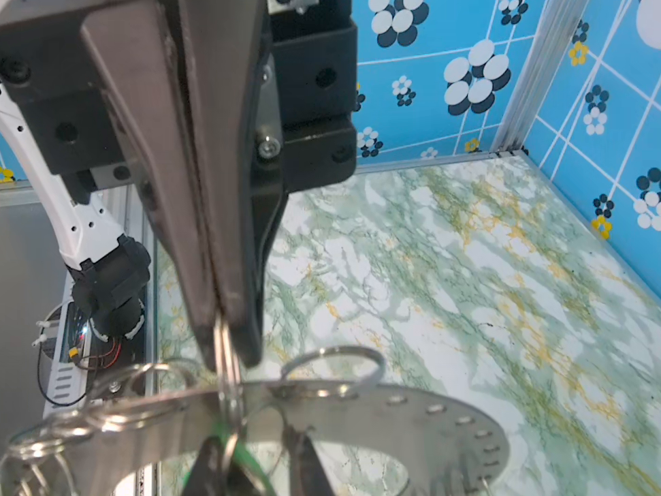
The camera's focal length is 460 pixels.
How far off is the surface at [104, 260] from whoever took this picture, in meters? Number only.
0.479
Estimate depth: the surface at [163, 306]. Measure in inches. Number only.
24.3
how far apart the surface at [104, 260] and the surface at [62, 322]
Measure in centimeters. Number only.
15.7
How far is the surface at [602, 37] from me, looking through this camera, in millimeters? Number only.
808
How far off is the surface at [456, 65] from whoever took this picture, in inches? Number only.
33.8
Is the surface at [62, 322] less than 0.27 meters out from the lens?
nope
